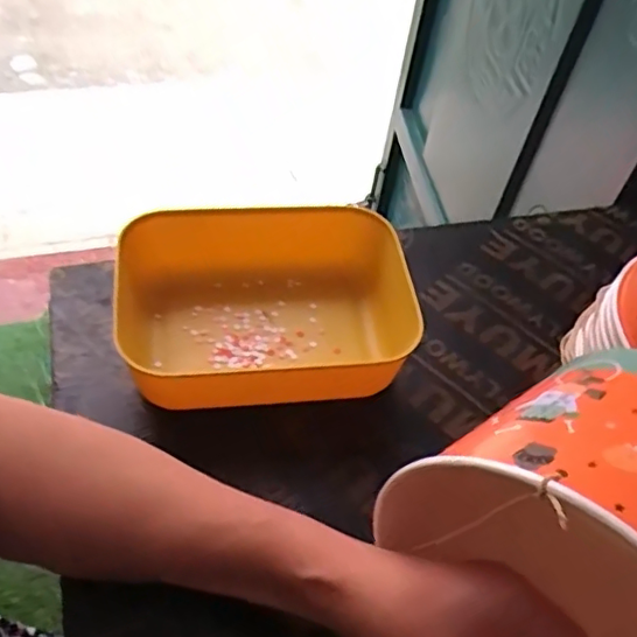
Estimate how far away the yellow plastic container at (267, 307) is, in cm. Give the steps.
Opposite edges: (112, 315), (420, 307)
Actual size ~ 20.9 cm
Apparent size = sqrt((420 - 112)**2 + (315 - 307)**2) = 308 px
Focal length ~ 660 px
Distance = focal length * actual size / apparent size = 660 * 20.9 / 308 = 44.8 cm
